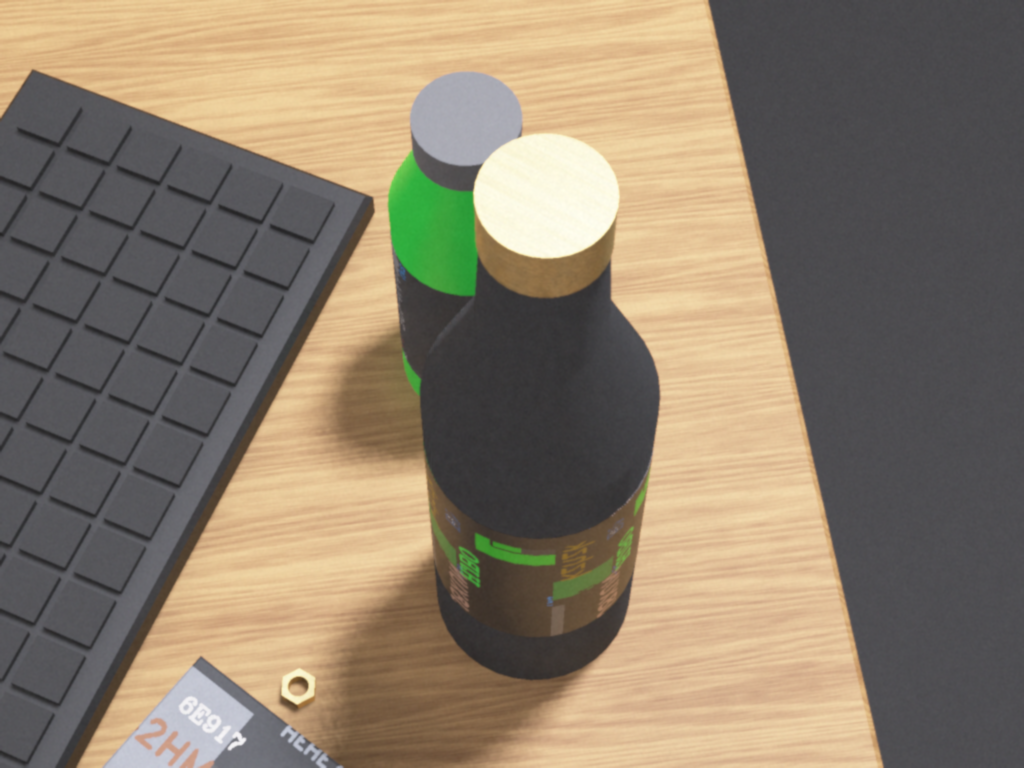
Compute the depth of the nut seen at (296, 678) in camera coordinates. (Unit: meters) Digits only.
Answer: 0.608
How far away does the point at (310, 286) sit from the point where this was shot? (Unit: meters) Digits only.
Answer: 0.655
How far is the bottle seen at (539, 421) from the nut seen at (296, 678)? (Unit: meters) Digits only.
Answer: 0.177
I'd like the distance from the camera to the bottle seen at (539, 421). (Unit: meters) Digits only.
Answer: 0.468
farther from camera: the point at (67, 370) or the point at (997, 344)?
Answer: point at (997, 344)
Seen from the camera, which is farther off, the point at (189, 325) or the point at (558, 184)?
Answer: point at (189, 325)
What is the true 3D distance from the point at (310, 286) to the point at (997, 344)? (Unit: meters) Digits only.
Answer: 0.971
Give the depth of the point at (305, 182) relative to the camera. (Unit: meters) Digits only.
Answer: 0.673
